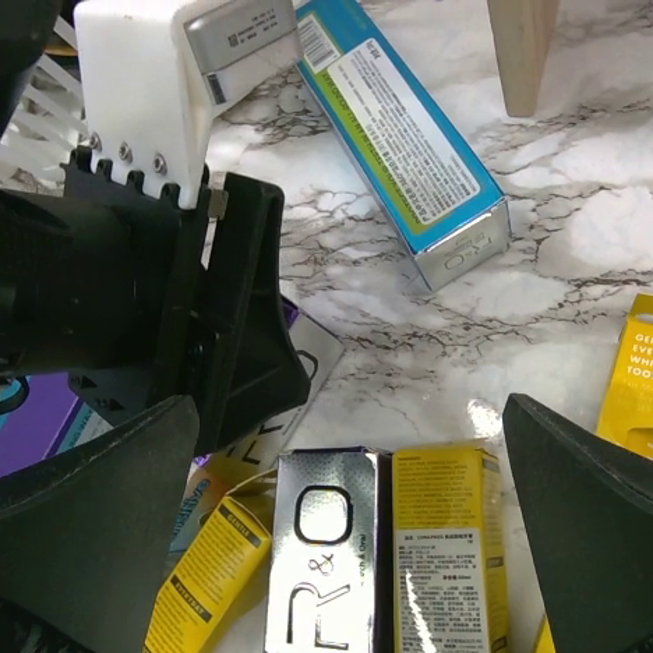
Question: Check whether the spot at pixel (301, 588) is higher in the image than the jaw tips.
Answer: No

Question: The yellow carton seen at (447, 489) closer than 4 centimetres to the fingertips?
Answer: No

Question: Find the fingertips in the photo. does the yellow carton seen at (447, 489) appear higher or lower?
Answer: Lower

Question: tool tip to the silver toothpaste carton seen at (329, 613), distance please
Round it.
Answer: Around 11 centimetres

